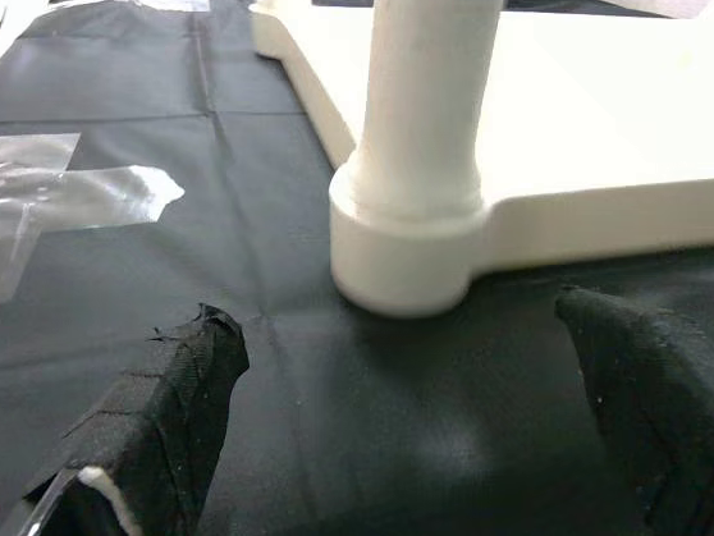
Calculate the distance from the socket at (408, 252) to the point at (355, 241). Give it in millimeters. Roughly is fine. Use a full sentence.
The point at (355, 241) lies at a distance from the socket at (408, 252) of about 19 mm.
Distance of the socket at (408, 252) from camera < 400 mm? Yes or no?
yes
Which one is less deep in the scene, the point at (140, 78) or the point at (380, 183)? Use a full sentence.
Of the point at (140, 78) and the point at (380, 183), the shallower in depth is the point at (380, 183).
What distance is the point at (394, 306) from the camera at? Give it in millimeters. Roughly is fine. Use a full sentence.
The camera depth at the point at (394, 306) is 187 mm.
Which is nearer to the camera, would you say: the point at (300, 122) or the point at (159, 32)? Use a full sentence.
Of the point at (300, 122) and the point at (159, 32), the lower depth value goes to the point at (300, 122).
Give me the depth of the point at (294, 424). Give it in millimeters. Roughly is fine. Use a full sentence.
The range from the camera to the point at (294, 424) is 156 mm.
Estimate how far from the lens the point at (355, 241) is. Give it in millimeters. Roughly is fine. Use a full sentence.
The point at (355, 241) lies at roughly 176 mm from the camera.
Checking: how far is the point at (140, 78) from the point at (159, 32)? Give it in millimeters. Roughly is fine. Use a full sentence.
In the real scene, the point at (140, 78) and the point at (159, 32) are separated by 141 mm, point to point.
